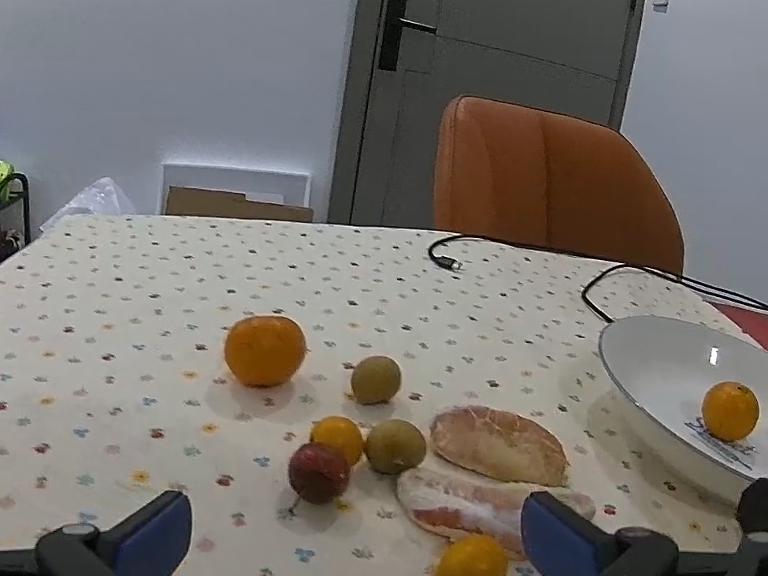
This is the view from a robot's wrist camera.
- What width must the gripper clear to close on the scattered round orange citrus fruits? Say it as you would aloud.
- four centimetres
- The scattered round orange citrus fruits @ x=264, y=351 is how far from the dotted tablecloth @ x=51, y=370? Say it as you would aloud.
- thirteen centimetres
